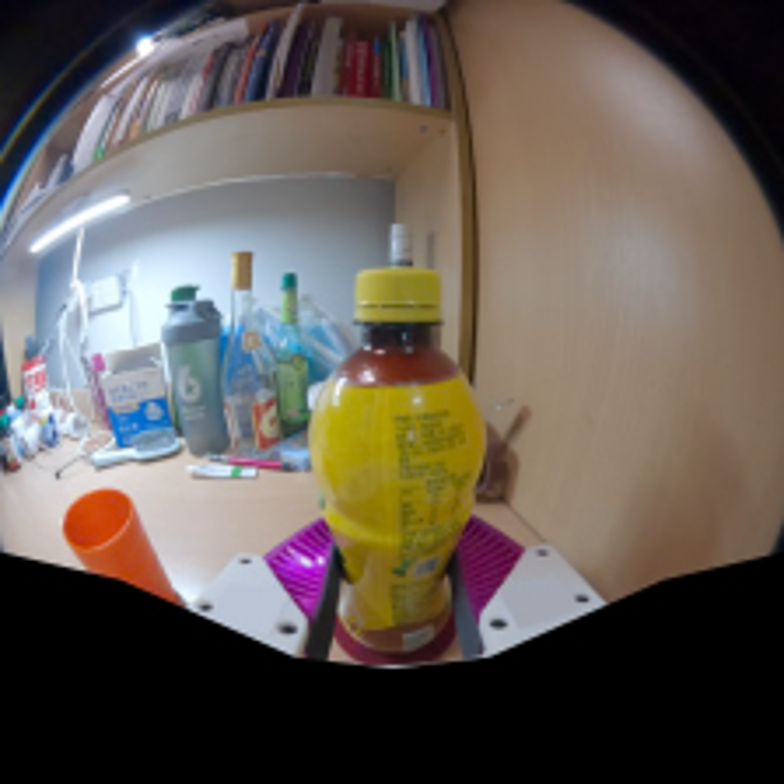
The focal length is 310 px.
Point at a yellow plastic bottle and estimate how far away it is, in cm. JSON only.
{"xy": [397, 428], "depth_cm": 7.4}
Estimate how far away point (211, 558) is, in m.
0.203
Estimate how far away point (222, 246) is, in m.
0.545
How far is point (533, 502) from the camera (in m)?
0.263
